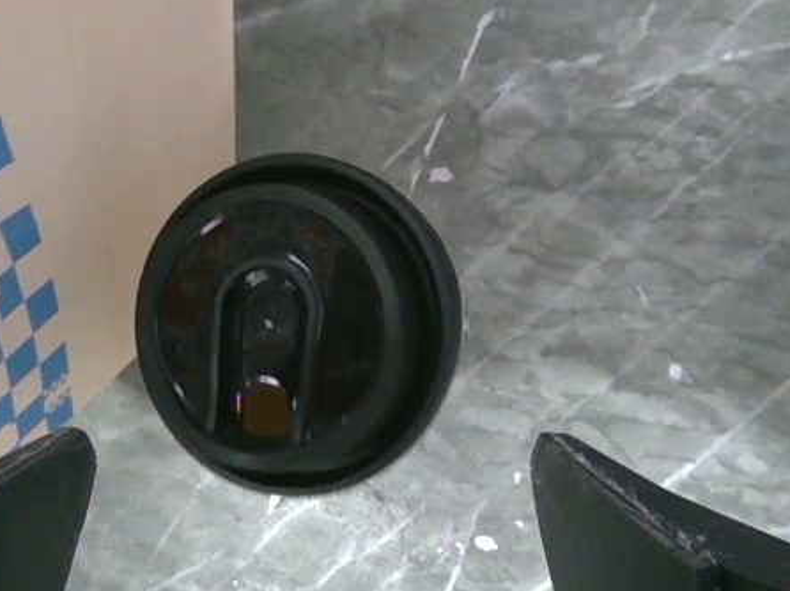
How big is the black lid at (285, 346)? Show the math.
True size: about 8.3 cm
Edge pixels: (223, 472), (371, 176)
Apparent size = sqrt((371 - 223)^2 + (472 - 176)^2) = 331 px
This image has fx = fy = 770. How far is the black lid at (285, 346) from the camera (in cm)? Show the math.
Depth = focal length * true size / apparent size = 770 * 8.3 / 331 = 19.3 cm
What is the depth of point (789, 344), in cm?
26.1
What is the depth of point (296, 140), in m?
0.312
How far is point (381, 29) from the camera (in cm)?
29.9
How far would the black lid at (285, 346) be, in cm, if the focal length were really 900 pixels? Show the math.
Depth = focal length * true size / apparent size = 900 * 8.3 / 331 = 22.6 cm
